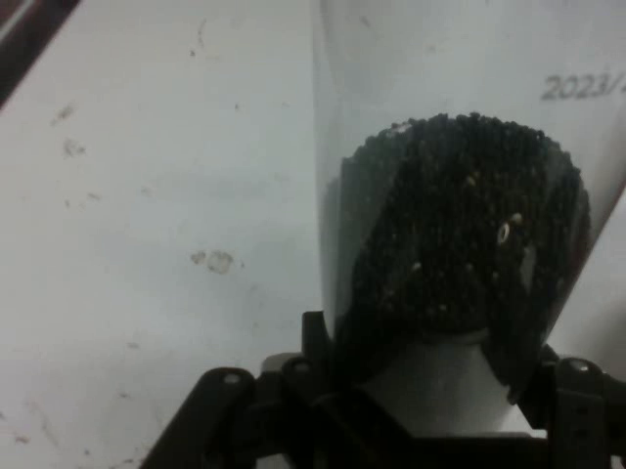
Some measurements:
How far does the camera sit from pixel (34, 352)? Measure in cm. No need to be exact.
The depth is 25 centimeters.

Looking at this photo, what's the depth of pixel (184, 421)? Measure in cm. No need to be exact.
It's 11 centimeters away.

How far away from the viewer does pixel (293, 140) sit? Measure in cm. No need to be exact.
The depth is 35 centimeters.

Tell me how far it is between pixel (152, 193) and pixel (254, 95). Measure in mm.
It comes to 103 millimeters.

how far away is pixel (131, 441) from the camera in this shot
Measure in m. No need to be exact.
0.22 meters or so.

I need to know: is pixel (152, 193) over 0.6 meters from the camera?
no

